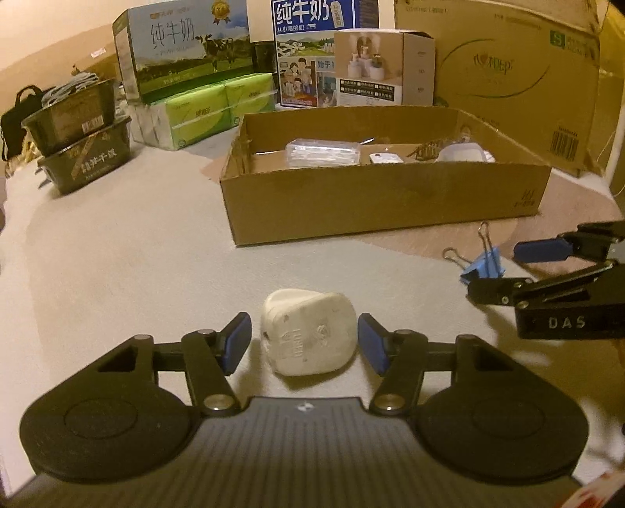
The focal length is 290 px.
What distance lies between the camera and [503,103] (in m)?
0.379

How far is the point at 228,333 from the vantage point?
4.35 inches

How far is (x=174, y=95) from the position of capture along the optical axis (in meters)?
0.449

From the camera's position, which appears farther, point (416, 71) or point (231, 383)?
point (416, 71)

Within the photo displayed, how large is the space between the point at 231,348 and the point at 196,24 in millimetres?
599

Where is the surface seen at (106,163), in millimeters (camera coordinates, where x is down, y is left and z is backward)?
(-157, 368, -431)

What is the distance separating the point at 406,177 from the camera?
216mm

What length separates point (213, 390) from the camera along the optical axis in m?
0.065

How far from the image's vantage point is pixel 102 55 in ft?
2.911

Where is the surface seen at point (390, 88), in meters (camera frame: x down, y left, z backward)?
(-0.245, -0.132, -0.389)

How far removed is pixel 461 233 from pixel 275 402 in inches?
9.65

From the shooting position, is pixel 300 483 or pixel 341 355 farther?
pixel 341 355

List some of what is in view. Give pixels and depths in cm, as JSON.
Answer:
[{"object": "clip", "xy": [483, 264], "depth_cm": 18.8}, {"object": "shallow cardboard box", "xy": [385, 203], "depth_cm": 23.2}, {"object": "white plug adapter", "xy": [309, 332], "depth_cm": 13.8}]

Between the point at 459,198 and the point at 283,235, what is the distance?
16.1 centimetres

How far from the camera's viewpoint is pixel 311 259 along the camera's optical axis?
0.231 metres

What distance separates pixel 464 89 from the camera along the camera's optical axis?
0.416 meters

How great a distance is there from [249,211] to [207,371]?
16.3cm

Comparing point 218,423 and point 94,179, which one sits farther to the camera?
point 94,179
